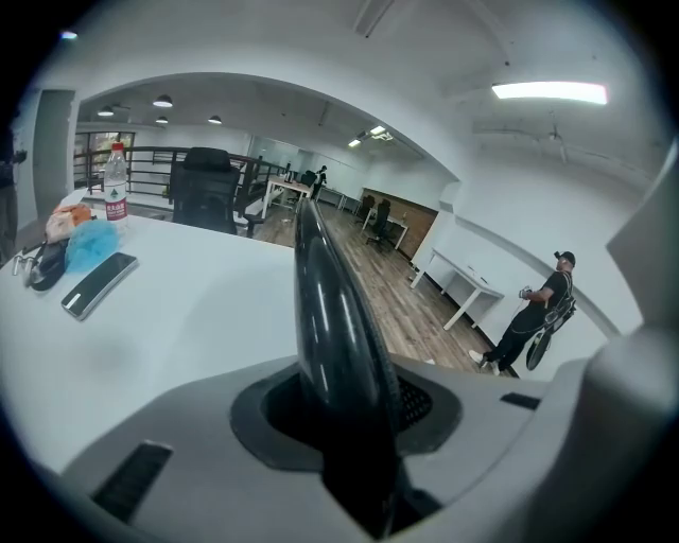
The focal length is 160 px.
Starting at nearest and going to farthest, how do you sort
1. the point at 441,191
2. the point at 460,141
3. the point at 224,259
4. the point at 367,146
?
1. the point at 224,259
2. the point at 460,141
3. the point at 441,191
4. the point at 367,146

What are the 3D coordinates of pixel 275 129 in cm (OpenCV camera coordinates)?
(-251.8, -545.2, 462.5)

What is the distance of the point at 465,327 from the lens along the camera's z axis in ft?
7.261

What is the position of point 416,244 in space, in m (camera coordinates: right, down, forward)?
(1.946, -0.762, 3.950)

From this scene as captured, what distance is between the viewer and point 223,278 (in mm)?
303

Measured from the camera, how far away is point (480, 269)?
2.412m

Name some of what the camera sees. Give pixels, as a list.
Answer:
- person (542, 312)

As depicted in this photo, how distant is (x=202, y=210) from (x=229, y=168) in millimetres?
409

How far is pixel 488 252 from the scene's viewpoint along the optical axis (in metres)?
2.291

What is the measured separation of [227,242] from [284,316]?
12.08 inches

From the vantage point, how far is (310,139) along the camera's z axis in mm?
5062

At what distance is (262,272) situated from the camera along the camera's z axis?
14.77 inches

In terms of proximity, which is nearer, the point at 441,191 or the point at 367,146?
the point at 441,191

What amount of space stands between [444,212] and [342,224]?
9.326 ft

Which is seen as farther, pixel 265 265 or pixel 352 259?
pixel 352 259

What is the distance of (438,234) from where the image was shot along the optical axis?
3196 mm

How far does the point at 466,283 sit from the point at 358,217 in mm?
4735

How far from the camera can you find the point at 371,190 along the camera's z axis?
6030 millimetres
